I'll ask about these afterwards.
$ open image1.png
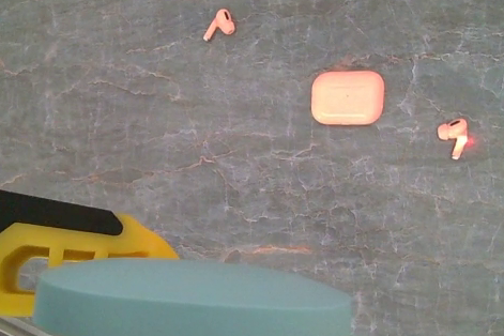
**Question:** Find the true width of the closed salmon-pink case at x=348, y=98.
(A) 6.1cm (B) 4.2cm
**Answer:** A

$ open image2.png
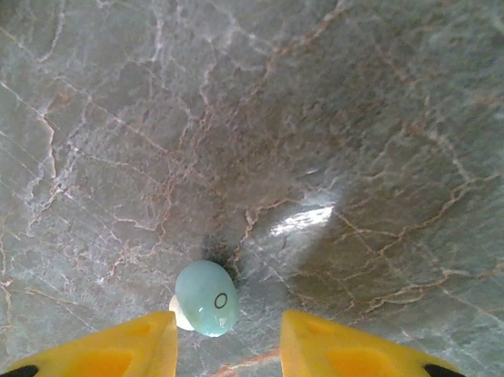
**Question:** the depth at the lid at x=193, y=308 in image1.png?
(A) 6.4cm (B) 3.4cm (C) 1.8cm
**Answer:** A

